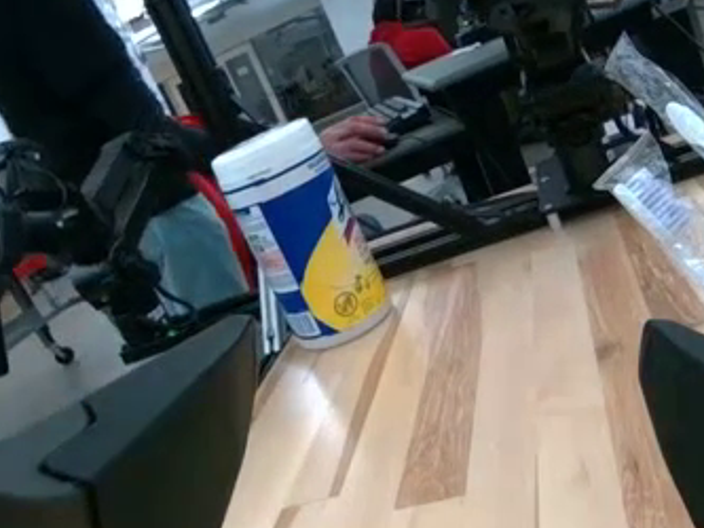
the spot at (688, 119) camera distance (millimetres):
370
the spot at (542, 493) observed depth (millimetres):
379
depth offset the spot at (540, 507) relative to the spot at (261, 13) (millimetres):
-4648
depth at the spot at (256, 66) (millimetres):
5035
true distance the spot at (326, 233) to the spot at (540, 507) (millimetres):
342
